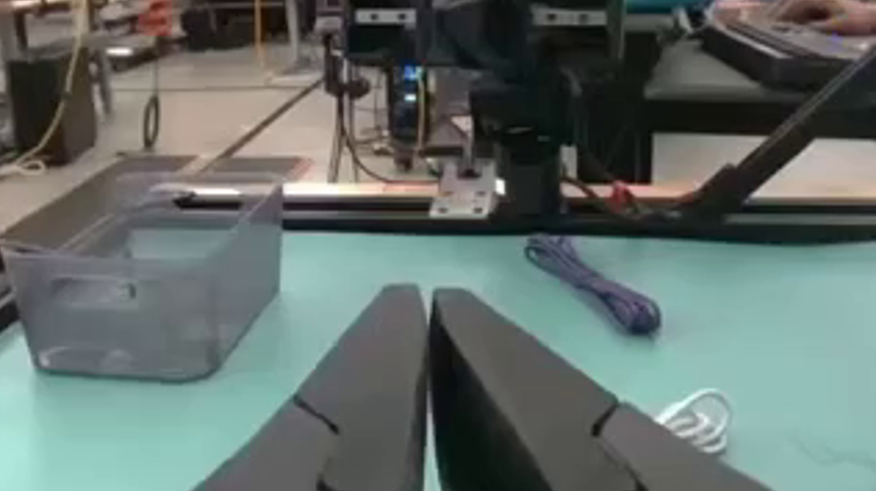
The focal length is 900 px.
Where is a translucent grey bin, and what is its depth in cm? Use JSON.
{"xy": [145, 298], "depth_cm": 57.5}
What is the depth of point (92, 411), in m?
0.56
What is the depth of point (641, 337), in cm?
59.7
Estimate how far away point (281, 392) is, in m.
0.56
